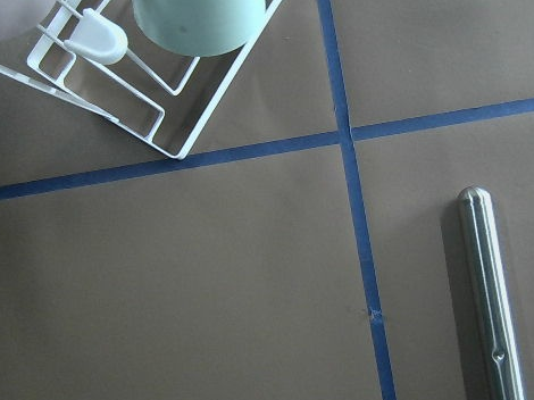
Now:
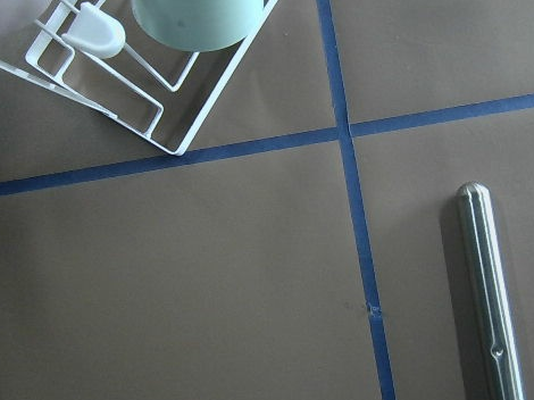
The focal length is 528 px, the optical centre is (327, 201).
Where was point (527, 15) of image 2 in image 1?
[528, 19]
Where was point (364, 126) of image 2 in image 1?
[365, 130]
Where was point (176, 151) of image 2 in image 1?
[177, 155]
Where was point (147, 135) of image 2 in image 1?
[148, 139]
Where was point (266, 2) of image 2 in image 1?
[267, 7]
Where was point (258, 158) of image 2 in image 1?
[259, 162]
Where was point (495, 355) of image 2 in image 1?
[497, 359]
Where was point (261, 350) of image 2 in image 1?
[263, 354]
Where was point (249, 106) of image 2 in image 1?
[250, 110]
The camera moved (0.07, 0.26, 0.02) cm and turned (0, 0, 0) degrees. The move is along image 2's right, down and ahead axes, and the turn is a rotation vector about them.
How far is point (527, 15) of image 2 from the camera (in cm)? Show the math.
Match in image 1: (528, 19)
Lens distortion: small
Without the rotation = (528, 19) rotated by (0, 0, 0) degrees = (528, 19)
Parallax in y = 19 − 15 = 4 px, too small to triangulate
Depth ≈ 39.1 cm
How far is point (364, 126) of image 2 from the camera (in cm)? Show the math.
Match in image 1: (365, 130)
Lens distortion: small
Without the rotation = (365, 130) rotated by (0, 0, 0) degrees = (365, 130)
Parallax in y = 130 − 126 = 4 px, too small to triangulate
Depth ≈ 39.1 cm
